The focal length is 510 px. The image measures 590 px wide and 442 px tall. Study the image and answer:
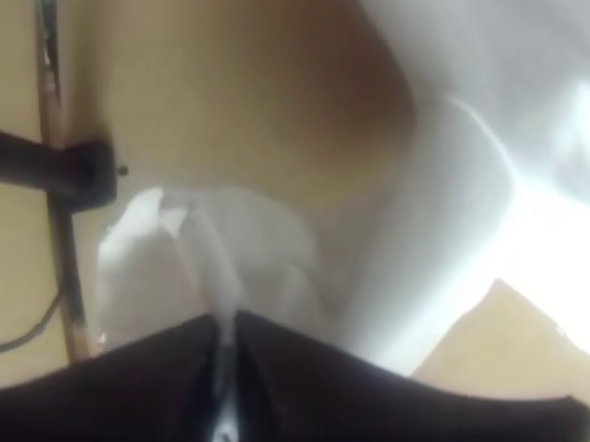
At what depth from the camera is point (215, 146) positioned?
1.048 ft

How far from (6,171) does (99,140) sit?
0.099m

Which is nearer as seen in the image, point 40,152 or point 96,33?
point 40,152

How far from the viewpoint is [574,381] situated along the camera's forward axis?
28.0cm

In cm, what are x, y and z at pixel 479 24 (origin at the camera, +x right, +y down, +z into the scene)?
(11.6, -11.8, 28.4)

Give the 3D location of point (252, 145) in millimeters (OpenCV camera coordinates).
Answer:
(-26, -47, 316)

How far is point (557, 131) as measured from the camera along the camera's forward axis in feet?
0.885

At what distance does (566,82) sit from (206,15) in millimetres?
240

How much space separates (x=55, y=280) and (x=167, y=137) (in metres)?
0.129

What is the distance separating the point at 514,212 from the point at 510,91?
7.1 cm

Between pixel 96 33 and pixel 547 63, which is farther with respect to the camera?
pixel 96 33

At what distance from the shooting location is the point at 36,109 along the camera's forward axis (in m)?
0.341

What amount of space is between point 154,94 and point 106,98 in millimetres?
37

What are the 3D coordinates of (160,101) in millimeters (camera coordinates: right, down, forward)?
(-89, -79, 326)

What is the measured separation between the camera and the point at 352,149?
308mm

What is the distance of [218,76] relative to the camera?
1.055ft

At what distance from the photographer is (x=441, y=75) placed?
0.294 m

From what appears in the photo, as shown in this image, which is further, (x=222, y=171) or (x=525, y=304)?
(x=222, y=171)

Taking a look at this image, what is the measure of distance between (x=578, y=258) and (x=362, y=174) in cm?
14.2

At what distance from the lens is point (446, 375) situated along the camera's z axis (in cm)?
29.2

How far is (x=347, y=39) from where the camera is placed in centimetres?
31.1
